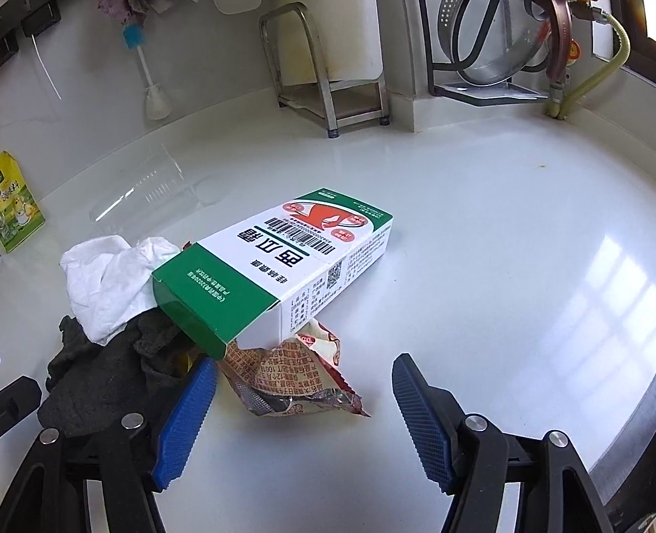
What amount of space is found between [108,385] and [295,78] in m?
0.424

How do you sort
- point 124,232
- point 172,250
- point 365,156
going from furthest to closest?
point 365,156 → point 124,232 → point 172,250

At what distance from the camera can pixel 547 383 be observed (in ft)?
0.374

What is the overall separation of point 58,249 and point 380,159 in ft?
1.356

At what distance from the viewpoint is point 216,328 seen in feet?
0.315

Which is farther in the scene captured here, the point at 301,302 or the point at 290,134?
the point at 290,134

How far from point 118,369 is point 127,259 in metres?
0.055

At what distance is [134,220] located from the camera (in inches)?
9.32

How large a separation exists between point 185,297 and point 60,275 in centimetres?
27.7

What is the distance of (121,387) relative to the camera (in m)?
0.116

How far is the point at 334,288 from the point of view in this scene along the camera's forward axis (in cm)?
14.5

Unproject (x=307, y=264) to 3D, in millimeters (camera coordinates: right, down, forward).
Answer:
(-8, -1, 126)

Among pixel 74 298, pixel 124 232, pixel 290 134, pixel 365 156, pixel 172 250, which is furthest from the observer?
pixel 290 134

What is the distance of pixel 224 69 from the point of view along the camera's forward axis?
414 millimetres

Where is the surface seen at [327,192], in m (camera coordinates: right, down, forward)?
(0.000, -0.047, 0.190)

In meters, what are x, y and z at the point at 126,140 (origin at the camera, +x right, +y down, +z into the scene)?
(-0.341, -0.228, 0.415)

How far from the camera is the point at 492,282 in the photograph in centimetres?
16.3

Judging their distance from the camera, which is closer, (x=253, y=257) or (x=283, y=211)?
(x=253, y=257)

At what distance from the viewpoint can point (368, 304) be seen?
0.541 feet

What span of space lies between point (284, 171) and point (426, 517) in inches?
11.54

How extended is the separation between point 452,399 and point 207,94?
21.18 inches

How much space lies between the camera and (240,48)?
0.400m
